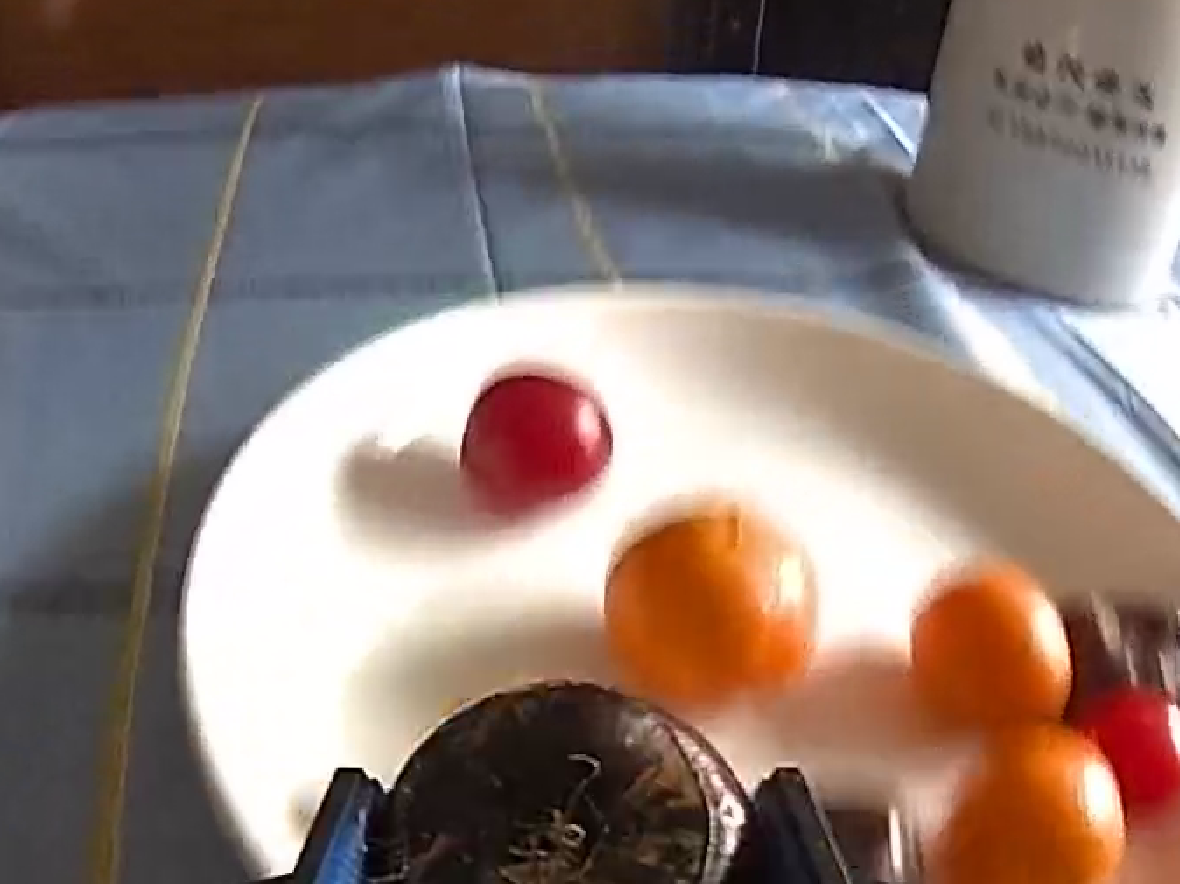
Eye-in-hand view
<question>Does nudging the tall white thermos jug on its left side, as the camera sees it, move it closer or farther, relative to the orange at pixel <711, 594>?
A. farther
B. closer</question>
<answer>A</answer>
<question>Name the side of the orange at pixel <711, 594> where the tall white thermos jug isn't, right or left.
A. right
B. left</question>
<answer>B</answer>
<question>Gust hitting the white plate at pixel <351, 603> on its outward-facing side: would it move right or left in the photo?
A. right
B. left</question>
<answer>A</answer>
